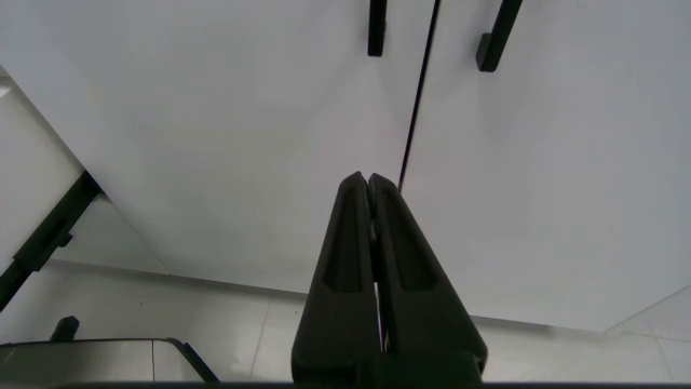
### What is the depth value of the point at (441, 191), in m? Return JSON.
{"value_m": 0.342}

### Could you estimate how far the point at (623, 245) is from the camera, in m? Return JSON.
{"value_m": 0.384}

### farther from camera: the point at (197, 102) or the point at (509, 69)? Return JSON.
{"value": "point at (197, 102)"}

